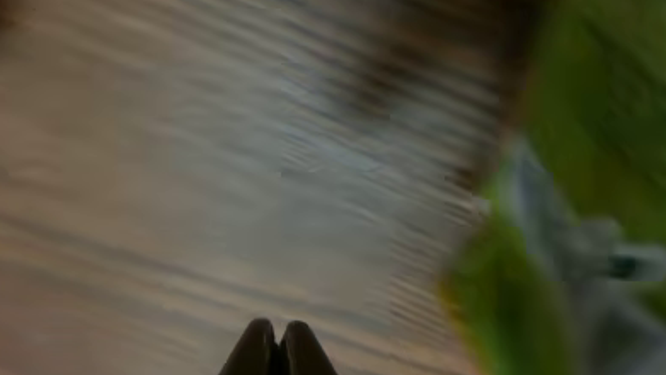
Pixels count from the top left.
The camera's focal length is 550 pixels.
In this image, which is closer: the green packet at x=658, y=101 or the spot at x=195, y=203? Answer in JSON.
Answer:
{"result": "green packet at x=658, y=101"}
